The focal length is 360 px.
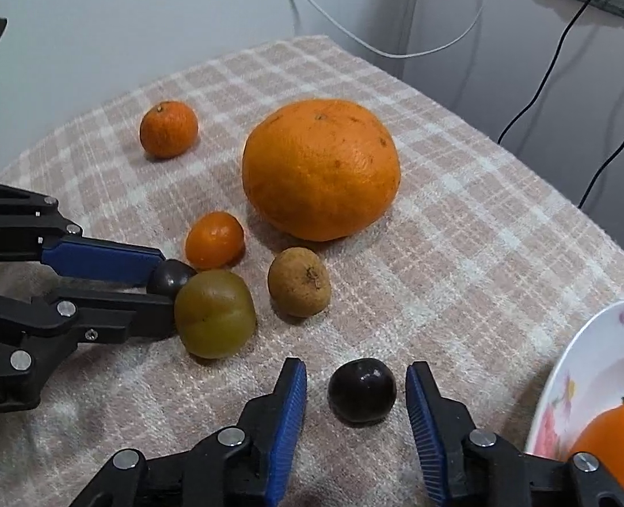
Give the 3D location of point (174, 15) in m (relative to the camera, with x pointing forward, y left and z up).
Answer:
(0.258, 0.134, 0.222)

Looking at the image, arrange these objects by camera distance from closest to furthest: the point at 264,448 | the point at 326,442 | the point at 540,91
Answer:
the point at 264,448, the point at 326,442, the point at 540,91

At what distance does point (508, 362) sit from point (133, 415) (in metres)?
0.159

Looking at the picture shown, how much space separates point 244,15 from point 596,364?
399 mm

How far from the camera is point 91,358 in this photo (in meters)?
0.130

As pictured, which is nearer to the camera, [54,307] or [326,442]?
[54,307]

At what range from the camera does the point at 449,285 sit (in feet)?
0.514

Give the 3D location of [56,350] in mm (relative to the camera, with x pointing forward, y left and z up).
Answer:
(87, 82, -28)

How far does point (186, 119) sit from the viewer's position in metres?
0.204

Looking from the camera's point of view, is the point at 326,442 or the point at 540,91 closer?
the point at 326,442

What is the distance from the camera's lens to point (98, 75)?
0.822 feet

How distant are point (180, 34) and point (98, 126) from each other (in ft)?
0.394

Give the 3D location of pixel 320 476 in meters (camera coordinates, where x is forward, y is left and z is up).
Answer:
(0.108, -0.001, -0.078)

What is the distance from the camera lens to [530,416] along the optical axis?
0.383ft

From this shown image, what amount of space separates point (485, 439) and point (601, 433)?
0.051 meters

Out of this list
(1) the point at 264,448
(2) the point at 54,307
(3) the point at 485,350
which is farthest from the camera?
(3) the point at 485,350

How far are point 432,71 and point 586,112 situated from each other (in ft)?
0.744

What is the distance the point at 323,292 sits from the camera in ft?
0.449

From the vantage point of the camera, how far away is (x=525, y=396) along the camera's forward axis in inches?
4.82

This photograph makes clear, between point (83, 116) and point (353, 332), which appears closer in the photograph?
point (353, 332)

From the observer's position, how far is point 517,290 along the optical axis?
0.510ft

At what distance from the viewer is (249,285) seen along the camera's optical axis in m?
0.157

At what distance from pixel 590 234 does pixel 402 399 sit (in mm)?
173
